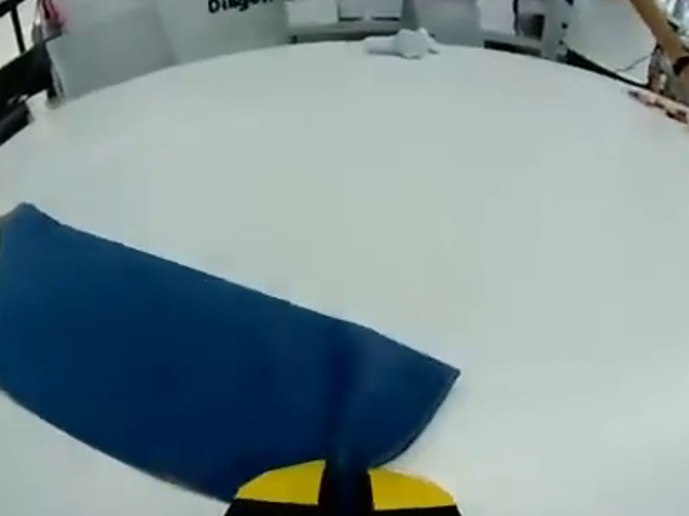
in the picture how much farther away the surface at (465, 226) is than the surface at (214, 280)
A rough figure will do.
Just about 3 centimeters.
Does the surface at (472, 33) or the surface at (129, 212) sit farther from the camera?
Probably the surface at (472, 33).
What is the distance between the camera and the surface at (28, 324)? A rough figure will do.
It's roughly 16 centimeters from the lens.
